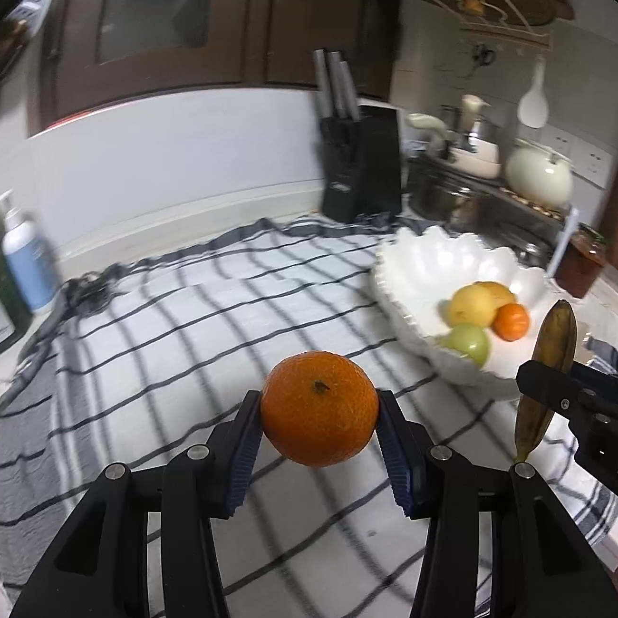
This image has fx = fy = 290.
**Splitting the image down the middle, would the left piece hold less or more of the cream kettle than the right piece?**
Less.

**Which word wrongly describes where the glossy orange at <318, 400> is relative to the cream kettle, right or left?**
Right.

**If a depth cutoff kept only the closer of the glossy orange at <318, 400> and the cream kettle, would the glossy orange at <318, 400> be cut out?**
No.

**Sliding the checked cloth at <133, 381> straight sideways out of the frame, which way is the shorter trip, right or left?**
Left.

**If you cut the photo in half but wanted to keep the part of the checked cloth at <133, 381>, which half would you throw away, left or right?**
Right.

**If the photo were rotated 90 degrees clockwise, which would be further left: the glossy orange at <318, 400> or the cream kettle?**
The glossy orange.

